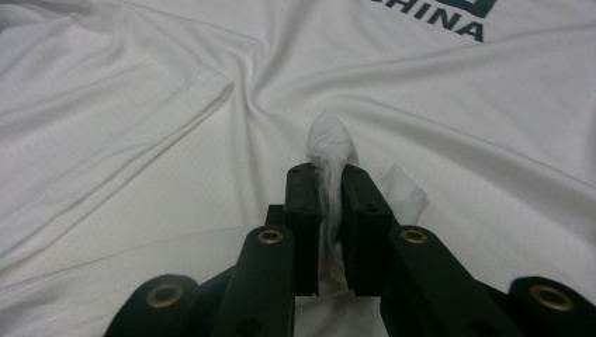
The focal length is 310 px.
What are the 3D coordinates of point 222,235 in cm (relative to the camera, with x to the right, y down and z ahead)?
(-3.1, 2.8, 12.7)

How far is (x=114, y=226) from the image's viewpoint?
12.7 centimetres

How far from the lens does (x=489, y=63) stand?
16.3 centimetres

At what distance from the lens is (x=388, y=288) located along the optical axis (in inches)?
2.90

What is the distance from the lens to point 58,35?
0.597 ft

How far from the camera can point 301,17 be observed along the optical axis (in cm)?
18.4

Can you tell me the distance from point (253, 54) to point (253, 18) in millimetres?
30

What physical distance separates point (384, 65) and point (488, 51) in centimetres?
5.9

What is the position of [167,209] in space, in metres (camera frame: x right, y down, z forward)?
(-0.056, 0.018, 0.131)

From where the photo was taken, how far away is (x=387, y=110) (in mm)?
152

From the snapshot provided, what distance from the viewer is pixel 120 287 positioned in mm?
115

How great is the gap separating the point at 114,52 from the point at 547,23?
0.824 ft

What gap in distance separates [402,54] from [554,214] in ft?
0.344

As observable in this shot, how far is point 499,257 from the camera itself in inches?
4.79

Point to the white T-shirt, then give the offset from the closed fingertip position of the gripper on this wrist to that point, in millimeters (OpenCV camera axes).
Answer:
[141, 127], offset (-86, -27, 37)
